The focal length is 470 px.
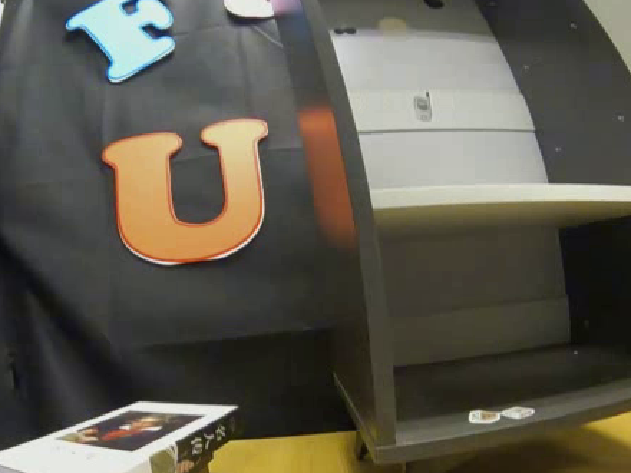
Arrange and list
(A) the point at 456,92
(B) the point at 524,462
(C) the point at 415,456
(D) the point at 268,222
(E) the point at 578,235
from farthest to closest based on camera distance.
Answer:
(D) the point at 268,222 > (A) the point at 456,92 > (E) the point at 578,235 > (B) the point at 524,462 > (C) the point at 415,456

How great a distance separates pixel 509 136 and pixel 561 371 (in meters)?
0.383

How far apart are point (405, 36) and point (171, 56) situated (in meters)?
0.461

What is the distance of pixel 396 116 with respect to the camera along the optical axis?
61.5 cm

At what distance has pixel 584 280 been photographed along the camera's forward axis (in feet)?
1.724

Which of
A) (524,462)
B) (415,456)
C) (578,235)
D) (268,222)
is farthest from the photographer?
(268,222)

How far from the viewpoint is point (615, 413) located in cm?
28.7

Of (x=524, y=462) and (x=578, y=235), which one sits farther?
(x=578, y=235)

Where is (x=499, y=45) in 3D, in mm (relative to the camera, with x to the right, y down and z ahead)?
(312, -375, 664)

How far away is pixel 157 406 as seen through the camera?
47.9cm

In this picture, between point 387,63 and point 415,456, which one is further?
point 387,63

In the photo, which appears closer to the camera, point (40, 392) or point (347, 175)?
point (347, 175)

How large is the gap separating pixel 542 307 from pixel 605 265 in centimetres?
11.5

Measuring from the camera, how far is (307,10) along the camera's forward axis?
0.328 m

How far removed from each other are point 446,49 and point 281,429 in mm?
725

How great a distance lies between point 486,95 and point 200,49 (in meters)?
0.549

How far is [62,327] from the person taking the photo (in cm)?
68.4

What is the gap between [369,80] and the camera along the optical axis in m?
0.628

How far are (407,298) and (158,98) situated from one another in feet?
2.015

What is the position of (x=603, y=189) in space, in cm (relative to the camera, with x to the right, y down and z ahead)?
(23.6, -5.7, 32.4)

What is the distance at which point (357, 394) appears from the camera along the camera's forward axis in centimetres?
36.5

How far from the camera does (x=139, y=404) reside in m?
0.493

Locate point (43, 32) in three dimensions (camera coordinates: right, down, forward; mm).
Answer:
(-577, -585, 837)
